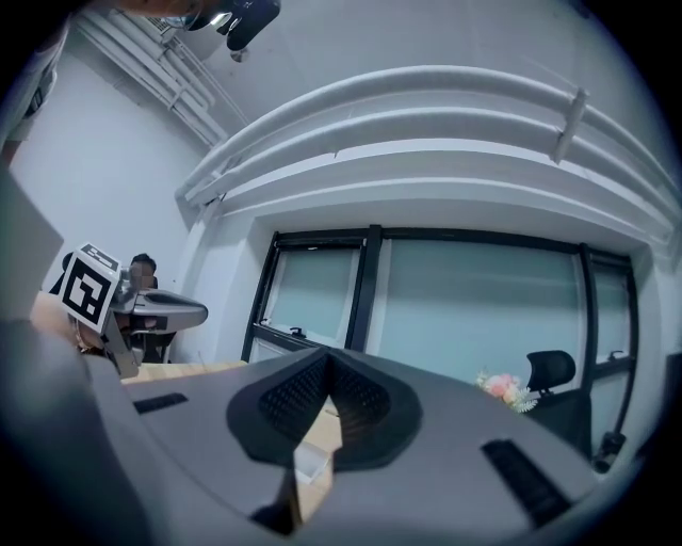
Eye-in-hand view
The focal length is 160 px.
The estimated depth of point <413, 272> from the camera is 976 millimetres.
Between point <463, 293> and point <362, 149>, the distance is 1059 millimetres.
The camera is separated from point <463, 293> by 819 millimetres.
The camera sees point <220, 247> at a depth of 1304 millimetres.
